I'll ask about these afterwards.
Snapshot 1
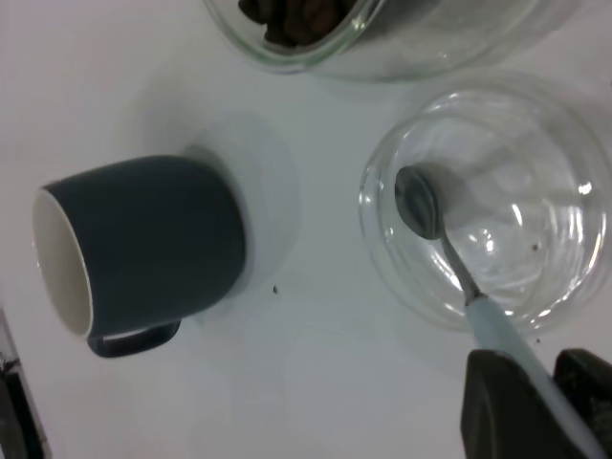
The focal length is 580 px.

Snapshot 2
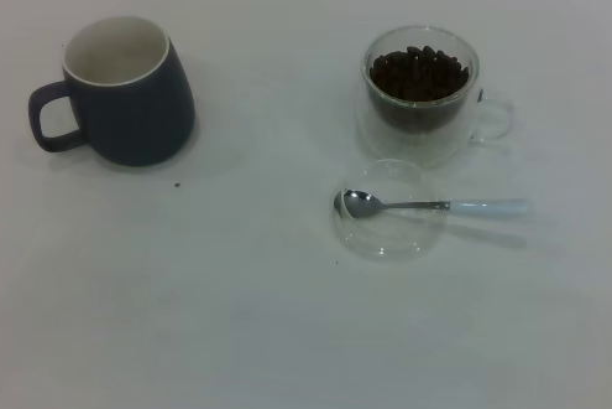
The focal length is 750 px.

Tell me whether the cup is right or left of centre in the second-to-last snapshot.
left
